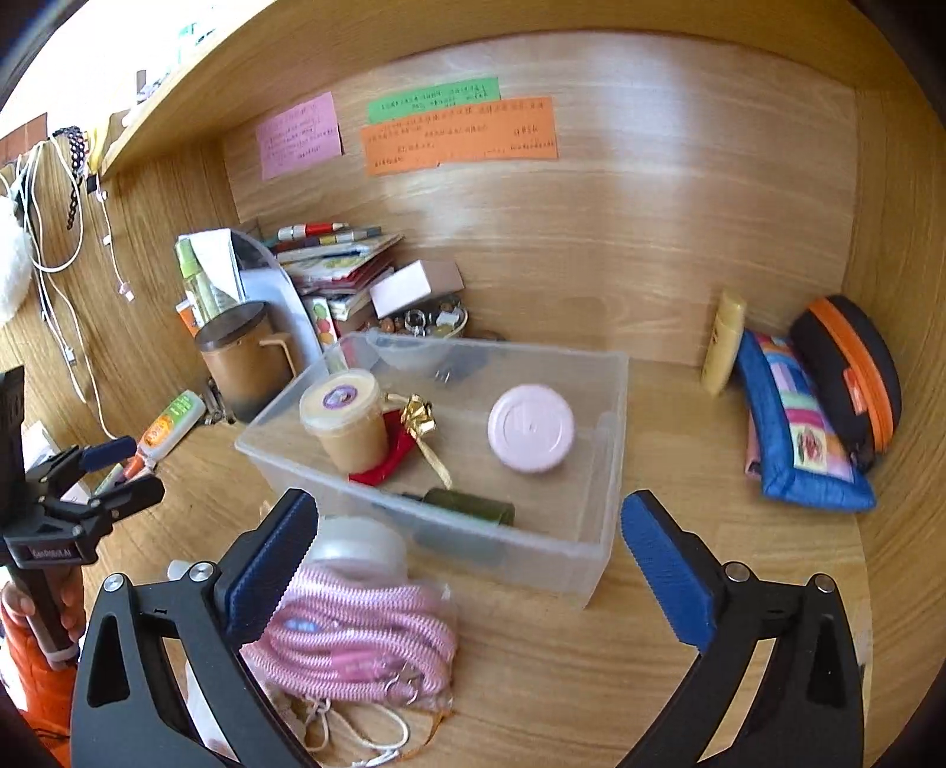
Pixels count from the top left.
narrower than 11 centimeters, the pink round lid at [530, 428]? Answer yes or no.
Yes
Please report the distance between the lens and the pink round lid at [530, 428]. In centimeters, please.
24.4
